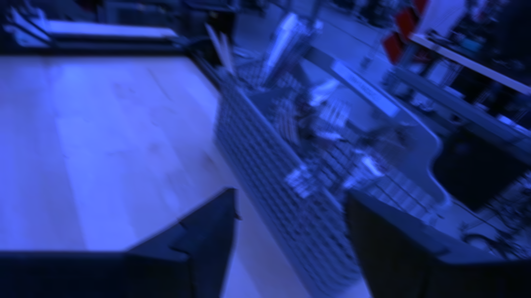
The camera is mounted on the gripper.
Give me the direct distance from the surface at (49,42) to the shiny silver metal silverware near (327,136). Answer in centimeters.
approx. 58 centimeters
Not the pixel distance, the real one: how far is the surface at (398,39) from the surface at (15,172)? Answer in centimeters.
approx. 417 centimeters
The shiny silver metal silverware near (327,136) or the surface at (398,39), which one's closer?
the shiny silver metal silverware near (327,136)
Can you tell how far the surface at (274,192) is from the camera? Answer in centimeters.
approx. 34 centimeters
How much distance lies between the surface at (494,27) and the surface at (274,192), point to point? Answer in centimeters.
approx. 286 centimeters
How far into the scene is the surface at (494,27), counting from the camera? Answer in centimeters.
approx. 220 centimeters
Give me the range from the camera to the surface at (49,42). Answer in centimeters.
approx. 53 centimeters
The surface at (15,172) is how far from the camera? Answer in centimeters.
approx. 32 centimeters
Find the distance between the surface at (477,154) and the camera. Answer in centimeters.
approx. 190 centimeters
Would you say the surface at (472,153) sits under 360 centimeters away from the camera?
yes
